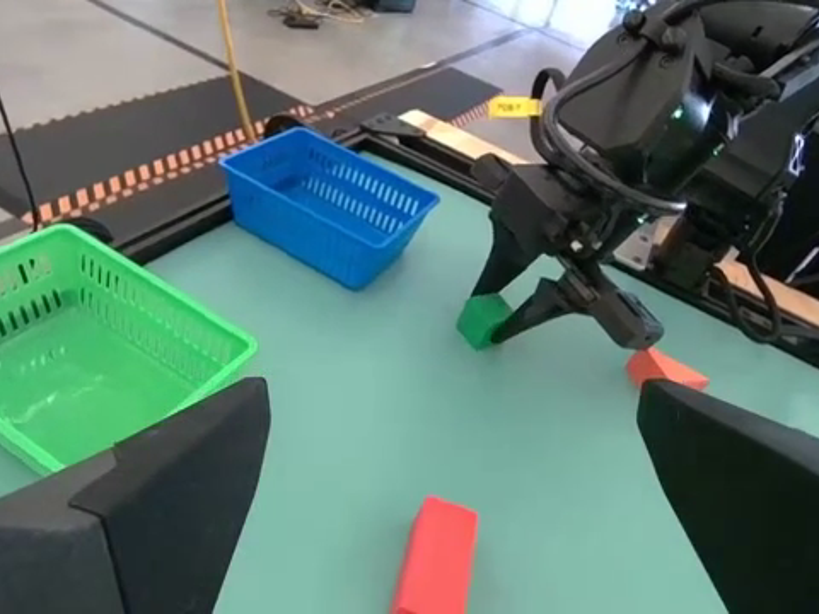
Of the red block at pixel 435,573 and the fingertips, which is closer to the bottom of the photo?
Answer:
The red block at pixel 435,573.
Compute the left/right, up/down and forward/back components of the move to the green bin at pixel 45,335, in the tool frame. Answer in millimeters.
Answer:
230mm to the left, 73mm down and 216mm forward.
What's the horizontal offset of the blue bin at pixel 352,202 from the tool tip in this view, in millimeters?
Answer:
57mm to the left.
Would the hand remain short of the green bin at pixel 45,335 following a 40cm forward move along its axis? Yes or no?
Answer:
No.
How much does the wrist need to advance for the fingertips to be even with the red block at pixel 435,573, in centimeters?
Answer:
11.3cm.
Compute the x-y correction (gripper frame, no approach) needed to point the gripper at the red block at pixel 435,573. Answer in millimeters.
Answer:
7mm to the right and 157mm down.
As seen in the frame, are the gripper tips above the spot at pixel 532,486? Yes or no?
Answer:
Yes.
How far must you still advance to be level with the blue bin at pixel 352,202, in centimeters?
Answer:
42.8cm.
